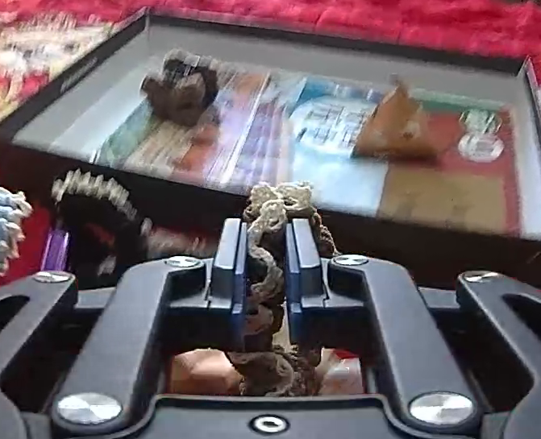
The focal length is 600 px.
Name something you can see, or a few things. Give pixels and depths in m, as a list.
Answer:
- black scrunchie (95,202): 0.283 m

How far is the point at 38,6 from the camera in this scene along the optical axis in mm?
594

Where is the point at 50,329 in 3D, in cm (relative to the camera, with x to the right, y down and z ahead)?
(-3.0, 1.6, 8.0)

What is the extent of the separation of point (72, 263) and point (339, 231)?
13.5 cm

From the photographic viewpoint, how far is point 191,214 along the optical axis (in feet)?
1.017

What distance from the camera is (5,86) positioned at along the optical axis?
45.6 cm

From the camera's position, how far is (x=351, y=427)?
2.37 inches

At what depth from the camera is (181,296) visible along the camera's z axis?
0.098m

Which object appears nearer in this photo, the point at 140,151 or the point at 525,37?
the point at 140,151

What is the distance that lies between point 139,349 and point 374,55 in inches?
16.44

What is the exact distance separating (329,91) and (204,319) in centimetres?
37.0

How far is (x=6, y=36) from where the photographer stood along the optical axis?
0.536m

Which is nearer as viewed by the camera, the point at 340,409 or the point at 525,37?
the point at 340,409

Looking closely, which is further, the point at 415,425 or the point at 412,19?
the point at 412,19

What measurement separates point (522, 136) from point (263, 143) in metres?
0.178

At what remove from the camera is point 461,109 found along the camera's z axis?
421 millimetres

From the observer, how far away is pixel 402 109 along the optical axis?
0.362 meters

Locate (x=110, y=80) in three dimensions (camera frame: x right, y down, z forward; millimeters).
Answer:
(-125, -106, 448)
